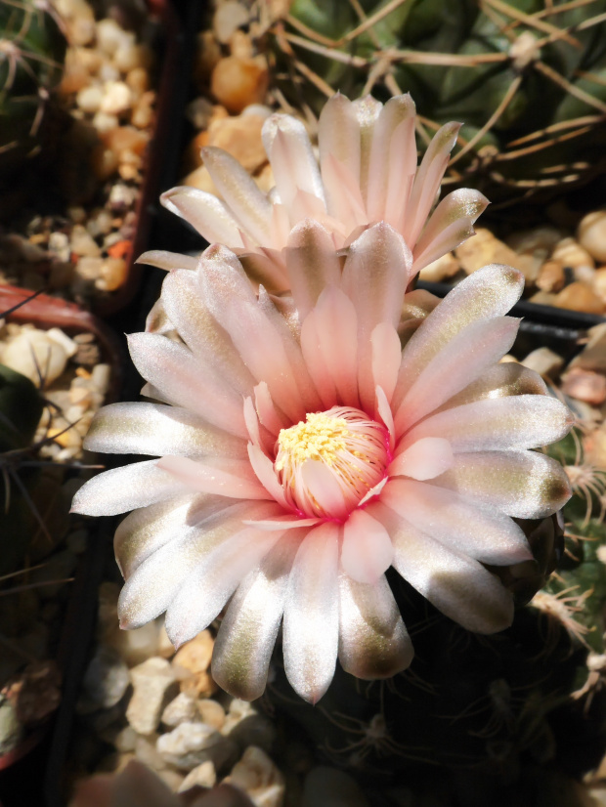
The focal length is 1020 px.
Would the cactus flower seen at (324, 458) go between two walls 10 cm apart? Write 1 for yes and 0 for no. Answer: 1
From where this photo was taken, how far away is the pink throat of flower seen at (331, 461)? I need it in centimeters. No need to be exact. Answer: 11
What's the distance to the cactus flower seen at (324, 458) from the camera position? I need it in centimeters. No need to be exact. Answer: 11
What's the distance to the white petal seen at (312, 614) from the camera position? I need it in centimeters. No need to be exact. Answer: 10
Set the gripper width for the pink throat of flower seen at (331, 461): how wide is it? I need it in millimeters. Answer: 11
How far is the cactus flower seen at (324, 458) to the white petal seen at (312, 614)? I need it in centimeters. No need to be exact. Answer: 2
